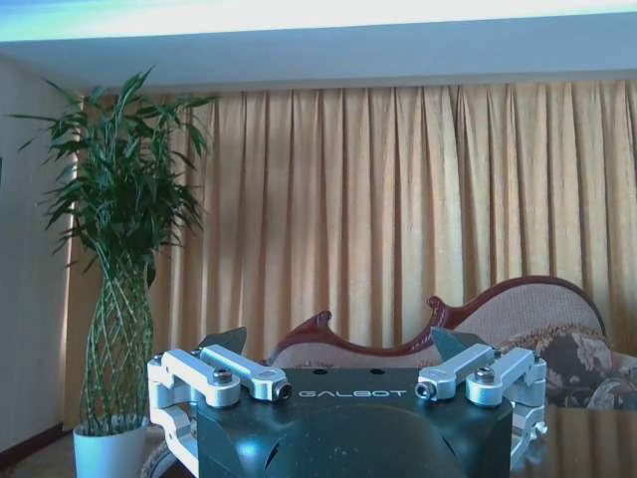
(1) Need depth of the spot at [524, 321] from the camera.
Solution: about 1.84 m
(2) Could you estimate how far the spot at [590, 190] is from the camera?
Solution: about 2.49 m
(3) Depth estimate for the spot at [57, 146], please.
Solution: about 1.96 m
(4) depth from camera for the spot at [419, 312]
Solution: about 2.48 m
(5) Camera-to-spot at [268, 119] range?
Solution: about 2.69 m
(6) Estimate, in the real 3D scene, the distance from the spot at [268, 119] to the spot at [420, 260].
Solution: about 1.39 m
(7) Has the spot at [420, 260] got more than 1 m of space between it and the camera? True or false?
Solution: true
